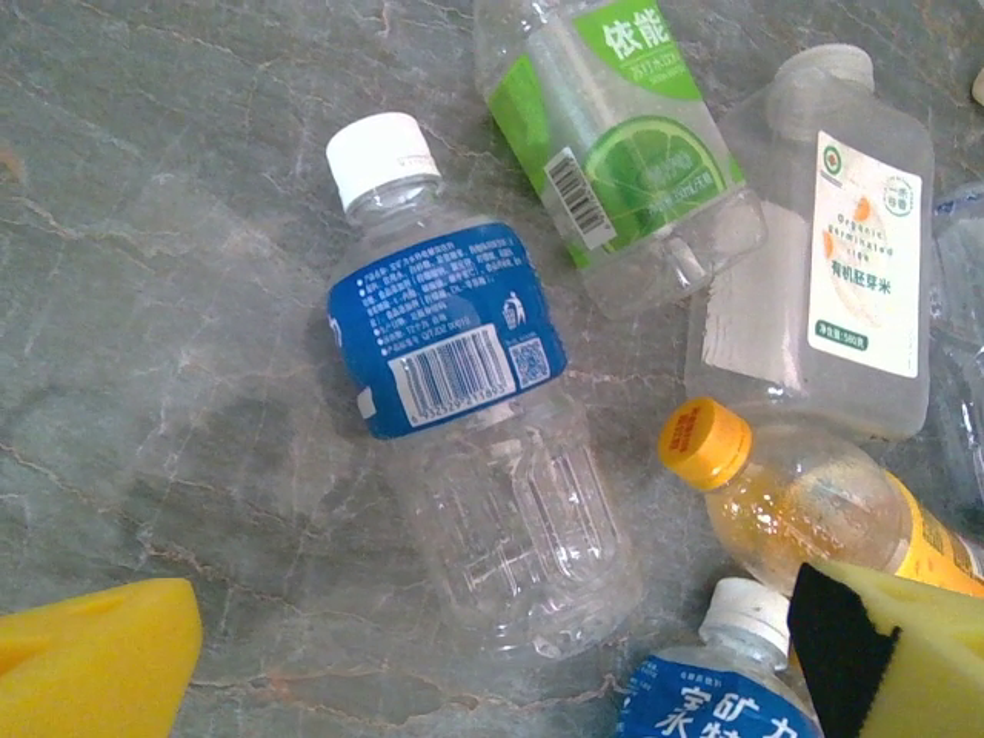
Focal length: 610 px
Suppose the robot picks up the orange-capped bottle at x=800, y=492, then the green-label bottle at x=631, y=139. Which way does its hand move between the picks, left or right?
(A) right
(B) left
B
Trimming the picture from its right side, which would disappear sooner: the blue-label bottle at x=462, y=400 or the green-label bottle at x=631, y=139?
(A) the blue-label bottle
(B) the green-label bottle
B
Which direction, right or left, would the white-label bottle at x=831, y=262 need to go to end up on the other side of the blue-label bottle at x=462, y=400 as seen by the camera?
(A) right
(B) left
B
